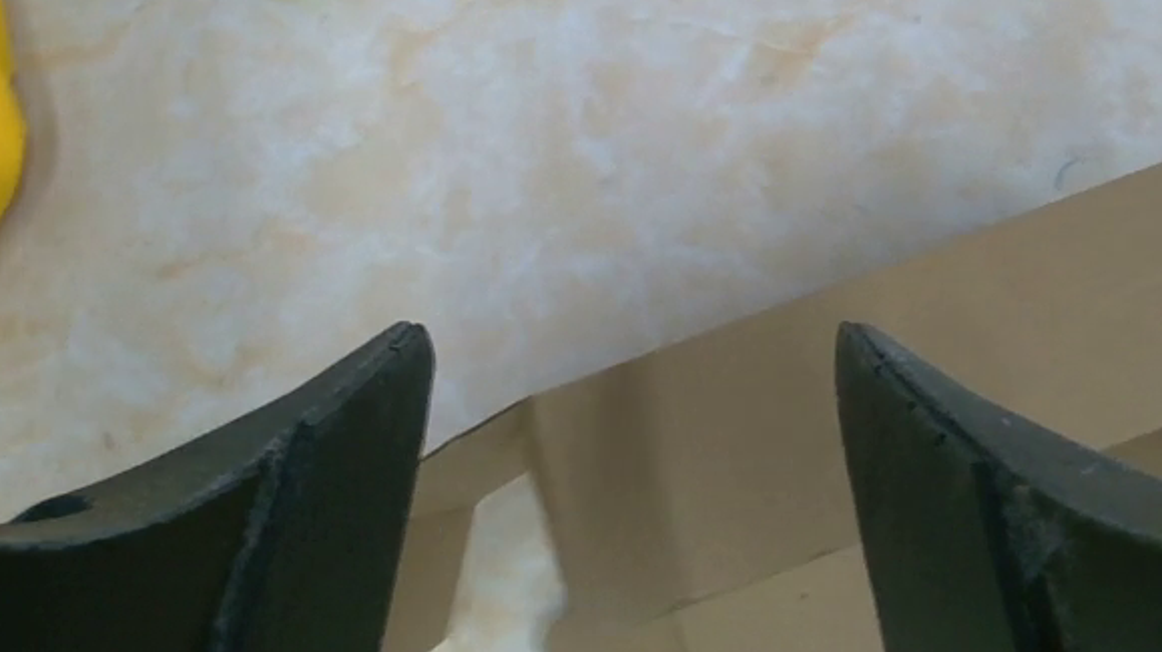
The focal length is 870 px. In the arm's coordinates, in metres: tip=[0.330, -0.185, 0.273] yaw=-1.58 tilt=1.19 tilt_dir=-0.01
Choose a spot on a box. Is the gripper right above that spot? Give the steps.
Box: pixel (1126, 309)
Spot straight below the gripper: (630, 401)
Offset right in the picture ≈ 0.124 m
Offset up in the picture ≈ 0.021 m
Picture right, in the arm's axes = (cos(yaw), sin(yaw)) = (cos(-1.58), sin(-1.58)) = (-0.009, -1.000)
Picture up, in the arm's axes = (-sin(yaw), cos(yaw)) = (1.000, -0.009)
Move = offset right * picture right + offset up * picture up = 0.124 * (-0.009, -1.000) + 0.021 * (1.000, -0.009) = (0.020, -0.124) m
New position = tip + move = (0.330, -0.185) + (0.020, -0.124) = (0.350, -0.309) m
Length of the move = sqrt(0.020^2 + (-0.124)^2) = 0.126 m
Lined up (within 0.02 m)? 0.126 >= 0.02, so no
